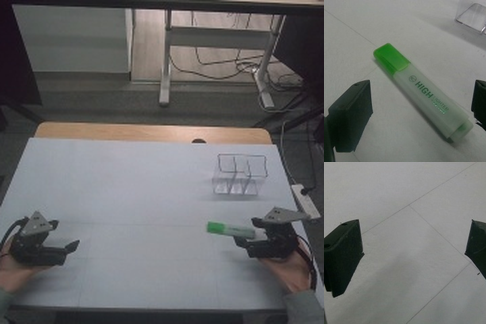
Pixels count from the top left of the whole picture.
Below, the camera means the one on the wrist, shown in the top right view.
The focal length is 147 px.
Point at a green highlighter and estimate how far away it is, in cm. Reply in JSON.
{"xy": [424, 96], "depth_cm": 12.9}
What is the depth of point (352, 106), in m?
0.07
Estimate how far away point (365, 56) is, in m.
0.18
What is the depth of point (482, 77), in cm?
15.6
